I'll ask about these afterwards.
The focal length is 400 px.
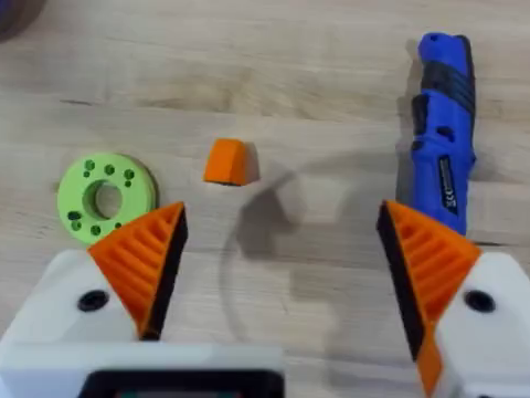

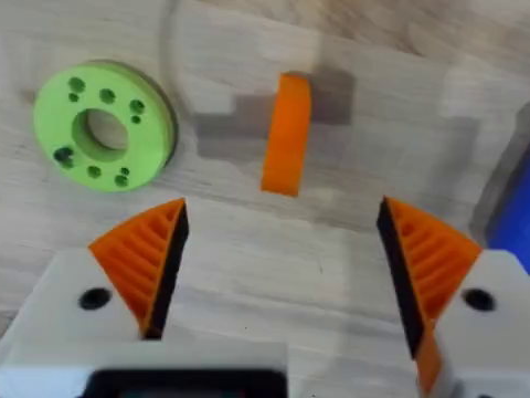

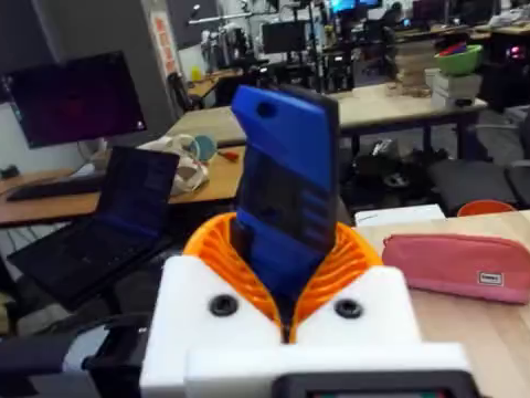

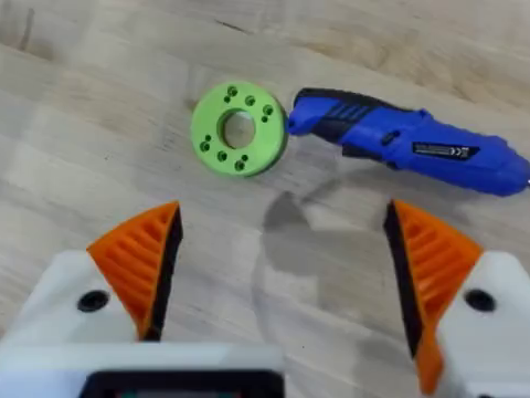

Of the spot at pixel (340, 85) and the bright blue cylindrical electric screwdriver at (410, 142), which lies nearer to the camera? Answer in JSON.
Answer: {"value": "bright blue cylindrical electric screwdriver at (410, 142)"}
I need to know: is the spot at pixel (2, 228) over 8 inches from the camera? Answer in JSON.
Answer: {"value": true}
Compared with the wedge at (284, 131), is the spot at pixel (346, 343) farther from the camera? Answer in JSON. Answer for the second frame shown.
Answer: {"value": true}
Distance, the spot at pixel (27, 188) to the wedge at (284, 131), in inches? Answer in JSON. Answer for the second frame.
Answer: {"value_in": 8.8}
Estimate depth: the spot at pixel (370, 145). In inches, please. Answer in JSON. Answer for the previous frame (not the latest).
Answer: {"value_in": 122.8}
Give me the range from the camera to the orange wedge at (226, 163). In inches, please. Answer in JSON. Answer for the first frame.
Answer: {"value_in": 12.3}
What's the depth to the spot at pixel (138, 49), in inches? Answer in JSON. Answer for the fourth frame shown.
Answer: {"value_in": 16.2}
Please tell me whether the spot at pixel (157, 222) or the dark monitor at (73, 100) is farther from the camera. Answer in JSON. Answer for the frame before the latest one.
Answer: {"value": "dark monitor at (73, 100)"}
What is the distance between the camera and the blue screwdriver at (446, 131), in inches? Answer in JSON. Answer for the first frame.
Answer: {"value_in": 13.4}
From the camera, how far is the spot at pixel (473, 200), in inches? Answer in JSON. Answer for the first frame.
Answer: {"value_in": 14.7}
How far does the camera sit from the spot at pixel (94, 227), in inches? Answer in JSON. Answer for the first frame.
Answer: {"value_in": 15.0}
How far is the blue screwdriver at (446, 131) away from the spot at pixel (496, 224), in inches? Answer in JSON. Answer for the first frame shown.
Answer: {"value_in": 4.2}
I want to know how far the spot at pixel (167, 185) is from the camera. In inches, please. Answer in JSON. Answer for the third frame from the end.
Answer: {"value_in": 12.2}
